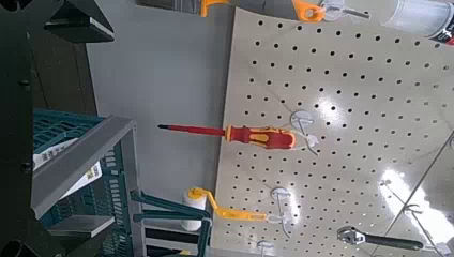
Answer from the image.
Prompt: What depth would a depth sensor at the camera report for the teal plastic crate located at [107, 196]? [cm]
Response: about 35.4 centimetres

